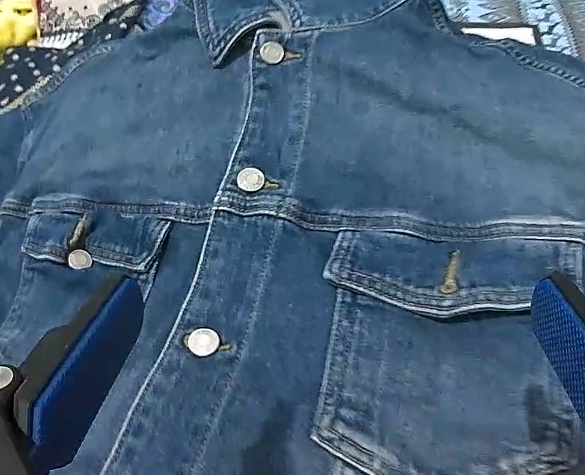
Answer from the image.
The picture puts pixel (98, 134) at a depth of 32.0 cm.
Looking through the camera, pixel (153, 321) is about 24.5 cm away.
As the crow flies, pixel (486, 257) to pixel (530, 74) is 14.3 cm.
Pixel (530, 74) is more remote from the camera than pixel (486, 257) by 4.7 cm.
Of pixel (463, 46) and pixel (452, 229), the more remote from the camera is pixel (463, 46).
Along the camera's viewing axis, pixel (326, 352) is 21.4 cm out.
